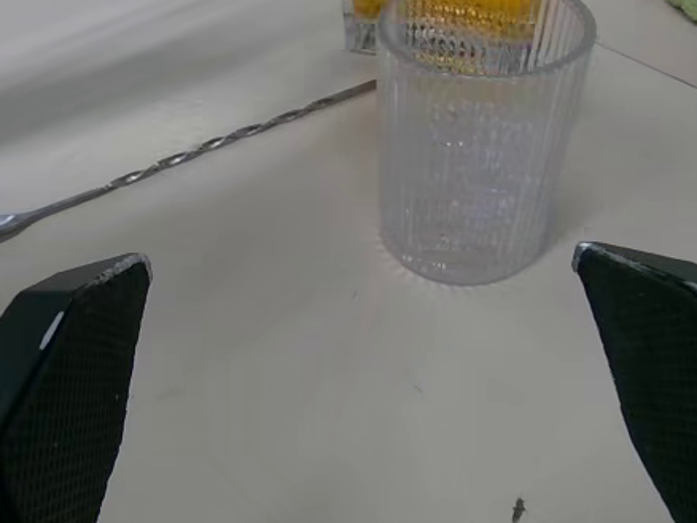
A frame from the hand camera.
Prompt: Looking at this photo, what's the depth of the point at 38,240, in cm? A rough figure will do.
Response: Somewhere near 26 cm.

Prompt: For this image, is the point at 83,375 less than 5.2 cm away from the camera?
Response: No.

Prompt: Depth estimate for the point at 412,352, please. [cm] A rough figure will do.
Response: About 23 cm.

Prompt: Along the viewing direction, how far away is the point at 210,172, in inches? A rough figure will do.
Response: 12 in from the camera.

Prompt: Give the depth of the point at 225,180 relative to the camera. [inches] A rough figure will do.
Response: About 11 in from the camera.

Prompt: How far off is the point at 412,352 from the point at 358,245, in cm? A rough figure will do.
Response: Looks like 6 cm.

